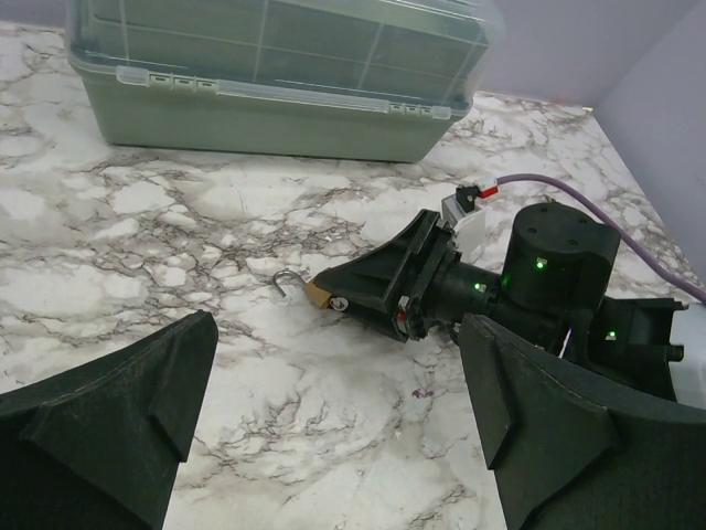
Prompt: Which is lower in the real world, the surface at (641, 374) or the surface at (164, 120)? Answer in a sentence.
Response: Of the surface at (641, 374) and the surface at (164, 120), the surface at (164, 120) is lower.

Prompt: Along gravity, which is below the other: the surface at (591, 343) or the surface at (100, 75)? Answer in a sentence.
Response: The one that's lower is the surface at (100, 75).

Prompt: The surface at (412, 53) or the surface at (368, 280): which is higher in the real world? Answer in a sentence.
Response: The one that's higher is the surface at (412, 53).

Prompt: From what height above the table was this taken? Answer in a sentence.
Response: The lens's height over the table is 40cm.

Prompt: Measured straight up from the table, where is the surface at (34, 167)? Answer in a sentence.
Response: The surface at (34, 167) is 0cm above the table.

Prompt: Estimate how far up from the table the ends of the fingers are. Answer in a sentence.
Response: The tool tip's height over the table is 27cm.

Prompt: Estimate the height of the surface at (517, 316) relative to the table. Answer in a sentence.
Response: Relative to the table, the height of the surface at (517, 316) is 15cm.

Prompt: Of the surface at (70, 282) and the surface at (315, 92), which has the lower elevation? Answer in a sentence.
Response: The one that's lower is the surface at (70, 282).

